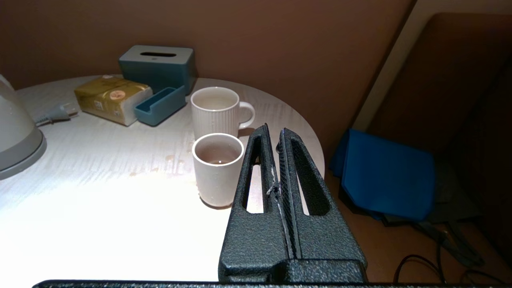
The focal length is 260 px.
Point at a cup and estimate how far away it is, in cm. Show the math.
Position in the image: (214, 98)
Edges: (192, 113), (254, 109)
Apparent span = sqrt((254 - 192)**2 + (113 - 109)**2) = 62 px
Real span ~ 12.3 cm
Distance from the camera = focal length * real span / apparent span = 260 * 12.3 / 62 = 51.6 cm
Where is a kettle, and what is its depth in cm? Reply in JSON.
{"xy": [22, 138], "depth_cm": 44.2}
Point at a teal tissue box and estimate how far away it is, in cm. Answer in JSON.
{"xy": [159, 66], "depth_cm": 63.1}
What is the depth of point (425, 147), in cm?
89.6
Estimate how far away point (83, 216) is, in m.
0.392
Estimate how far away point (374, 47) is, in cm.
74.3
